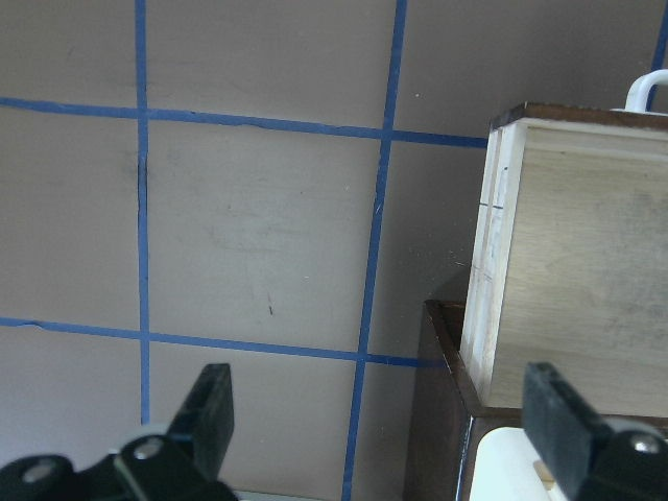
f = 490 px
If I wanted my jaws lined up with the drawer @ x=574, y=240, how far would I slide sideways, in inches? right: 6.3 in
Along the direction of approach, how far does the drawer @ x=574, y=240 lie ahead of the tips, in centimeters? 22.0 cm
